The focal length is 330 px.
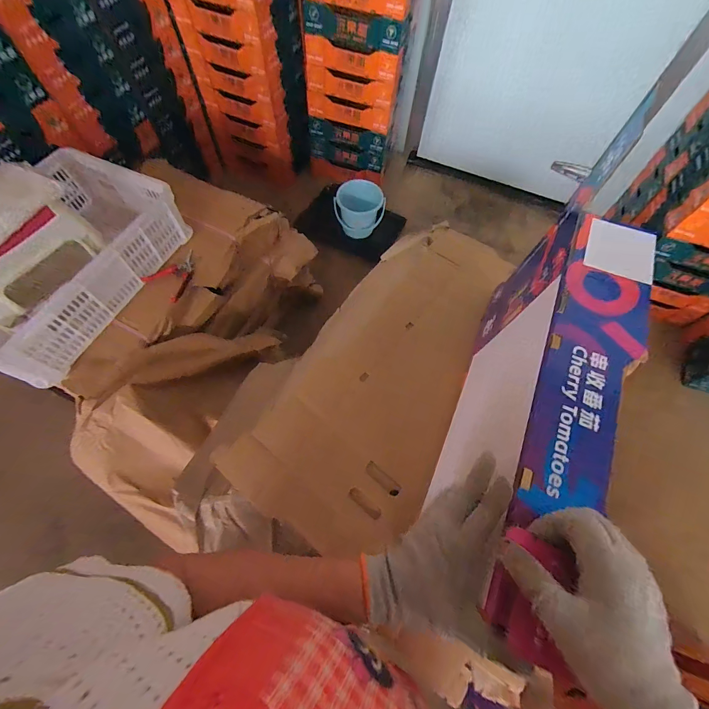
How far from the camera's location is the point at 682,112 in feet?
4.255

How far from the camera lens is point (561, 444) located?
315mm

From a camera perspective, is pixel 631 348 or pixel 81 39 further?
pixel 81 39

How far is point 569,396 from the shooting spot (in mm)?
336

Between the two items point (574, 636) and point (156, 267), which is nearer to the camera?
point (574, 636)

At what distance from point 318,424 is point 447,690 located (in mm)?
435

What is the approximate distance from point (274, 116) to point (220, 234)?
2.738 feet

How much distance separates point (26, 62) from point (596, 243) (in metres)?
1.556

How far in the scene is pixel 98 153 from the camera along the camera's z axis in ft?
3.953

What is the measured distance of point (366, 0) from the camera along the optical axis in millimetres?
1170

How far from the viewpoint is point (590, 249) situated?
0.419m

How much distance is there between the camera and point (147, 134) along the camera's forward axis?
139.1cm

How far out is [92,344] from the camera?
0.844 m

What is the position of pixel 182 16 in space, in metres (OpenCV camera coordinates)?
(-0.671, -1.319, 1.288)

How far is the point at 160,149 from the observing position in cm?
146.1

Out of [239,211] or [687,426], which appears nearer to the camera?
[239,211]

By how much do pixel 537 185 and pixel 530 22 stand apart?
0.666 metres

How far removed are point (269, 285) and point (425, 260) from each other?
0.640m

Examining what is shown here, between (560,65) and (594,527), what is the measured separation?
1895mm

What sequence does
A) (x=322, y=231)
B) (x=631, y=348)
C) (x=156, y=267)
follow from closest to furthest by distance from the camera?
(x=631, y=348) → (x=156, y=267) → (x=322, y=231)

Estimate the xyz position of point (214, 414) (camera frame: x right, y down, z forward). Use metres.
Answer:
(-0.410, 0.177, 0.966)

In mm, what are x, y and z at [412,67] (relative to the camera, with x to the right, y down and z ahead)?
(265, -1321, 1518)

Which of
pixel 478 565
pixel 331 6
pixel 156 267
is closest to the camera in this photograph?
pixel 478 565
